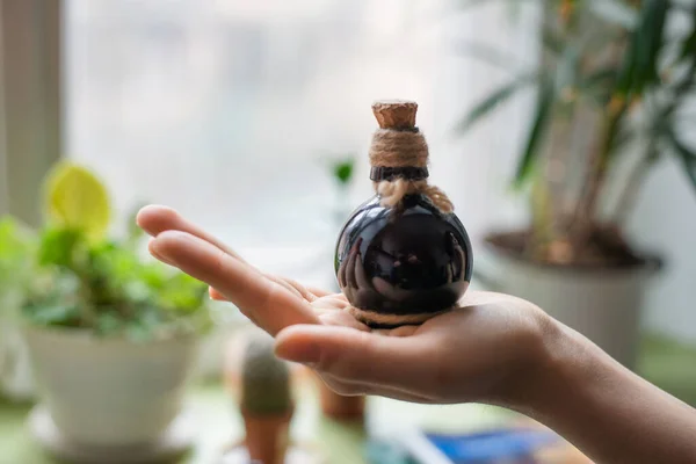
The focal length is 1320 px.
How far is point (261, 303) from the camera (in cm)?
57.5
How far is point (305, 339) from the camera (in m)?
0.545
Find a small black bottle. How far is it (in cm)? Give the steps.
Pixel: (403, 233)
Opposite edges: (398, 101), (405, 324)
Size in the image = √((405 − 398)² + (324 − 101)²) = 223 px
True size ≈ 10.3 cm
Depth = focal length × true size ÷ size in the image = 1320 × 10.3 ÷ 223 = 61.0 cm
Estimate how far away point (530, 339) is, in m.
0.602
